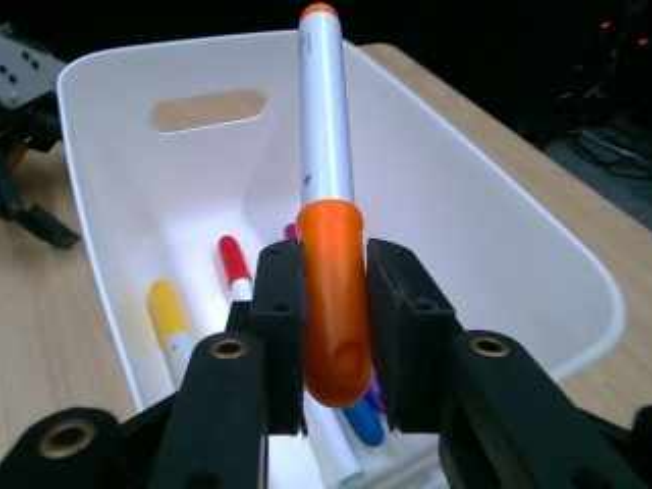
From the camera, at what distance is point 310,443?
25.5cm

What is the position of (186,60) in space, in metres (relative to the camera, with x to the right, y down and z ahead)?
(-0.086, -0.114, 0.266)

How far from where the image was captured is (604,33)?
1.592 metres

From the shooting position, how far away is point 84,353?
275 mm

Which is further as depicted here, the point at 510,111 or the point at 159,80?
the point at 510,111

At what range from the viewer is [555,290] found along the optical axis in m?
0.200

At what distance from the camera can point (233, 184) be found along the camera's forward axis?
35.0 centimetres

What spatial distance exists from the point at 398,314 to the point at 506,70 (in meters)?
1.653

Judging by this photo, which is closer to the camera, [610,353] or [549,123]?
[610,353]

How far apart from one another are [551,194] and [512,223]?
280 mm

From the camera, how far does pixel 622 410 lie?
30.7 centimetres

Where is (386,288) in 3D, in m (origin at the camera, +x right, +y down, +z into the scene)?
(0.011, 0.008, 0.086)

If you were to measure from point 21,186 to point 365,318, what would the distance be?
38.1 cm

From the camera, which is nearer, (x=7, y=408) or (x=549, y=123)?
(x=7, y=408)

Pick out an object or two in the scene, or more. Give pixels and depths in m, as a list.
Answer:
- white marker (327,184): 0.131 m
- white bin (516,204): 0.210 m

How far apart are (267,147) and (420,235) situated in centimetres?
14.1

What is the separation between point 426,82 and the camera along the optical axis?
0.579m

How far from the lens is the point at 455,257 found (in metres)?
0.258
